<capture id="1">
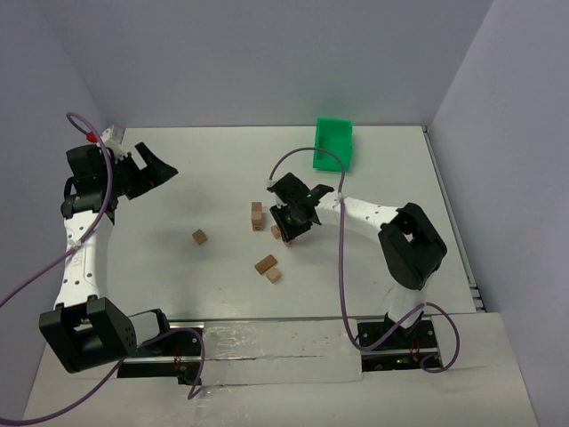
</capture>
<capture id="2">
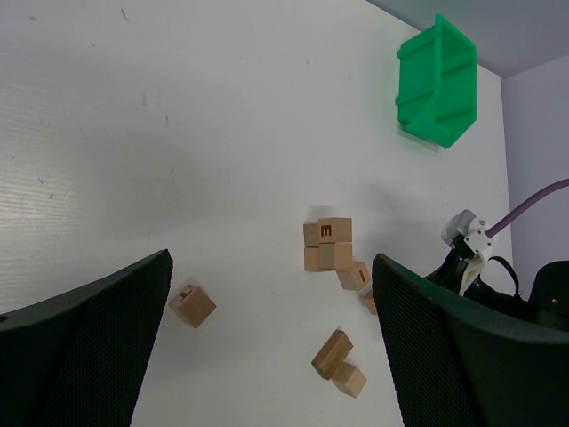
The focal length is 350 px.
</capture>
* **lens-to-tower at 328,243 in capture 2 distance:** 417 mm.
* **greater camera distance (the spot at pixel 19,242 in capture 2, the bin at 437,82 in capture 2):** The bin at 437,82 in capture 2.
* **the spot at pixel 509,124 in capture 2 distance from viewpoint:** 856 mm.
